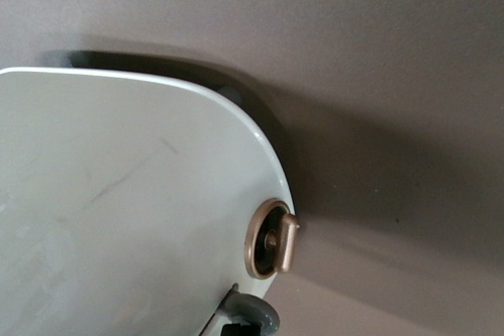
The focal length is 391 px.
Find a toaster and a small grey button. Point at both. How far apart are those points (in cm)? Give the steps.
Toaster: at (93, 262), depth ≈ 13.0 cm
Small grey button: at (254, 311), depth ≈ 15.7 cm
Gap in the image plane ≈ 5.8 cm
Depth gap = 15.7 − 13.0 = 2.7 cm
Distance = √(gap in the image plane² + depth gap²) = √(5.8² + 2.7²) = 6.4 cm
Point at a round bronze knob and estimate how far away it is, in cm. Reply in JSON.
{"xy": [273, 240], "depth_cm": 19.0}
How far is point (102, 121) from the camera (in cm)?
17.1
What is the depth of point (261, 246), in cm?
18.7
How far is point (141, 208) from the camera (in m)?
0.144
